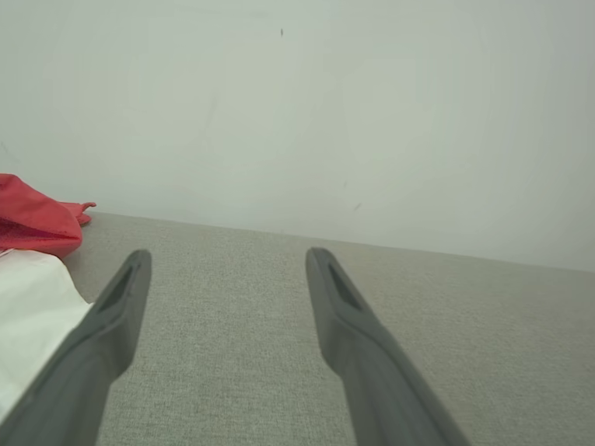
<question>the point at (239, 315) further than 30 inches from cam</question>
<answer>No.</answer>
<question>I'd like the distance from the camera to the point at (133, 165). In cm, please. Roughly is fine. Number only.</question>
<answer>57</answer>
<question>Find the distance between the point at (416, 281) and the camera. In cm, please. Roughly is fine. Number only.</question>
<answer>45</answer>
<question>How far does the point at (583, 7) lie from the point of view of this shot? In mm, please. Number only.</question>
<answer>638</answer>
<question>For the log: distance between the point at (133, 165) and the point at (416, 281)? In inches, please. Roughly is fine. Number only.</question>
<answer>17</answer>
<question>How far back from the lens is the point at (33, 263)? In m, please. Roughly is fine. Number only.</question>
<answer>0.24</answer>
